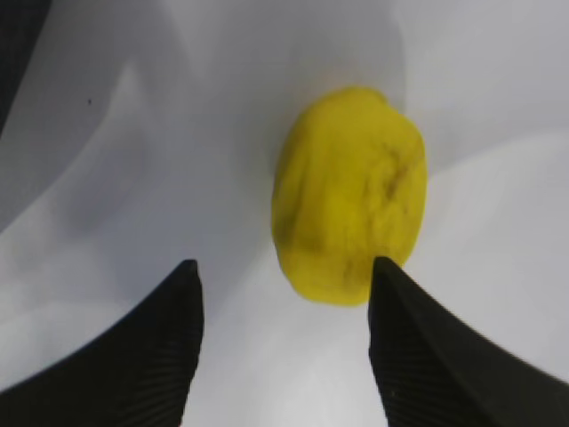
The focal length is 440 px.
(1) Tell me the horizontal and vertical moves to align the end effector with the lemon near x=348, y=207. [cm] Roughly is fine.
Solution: right by 2 centimeters, up by 2 centimeters
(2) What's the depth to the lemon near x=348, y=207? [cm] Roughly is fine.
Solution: ~12 centimeters
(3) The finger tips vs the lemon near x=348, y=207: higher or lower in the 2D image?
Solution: lower
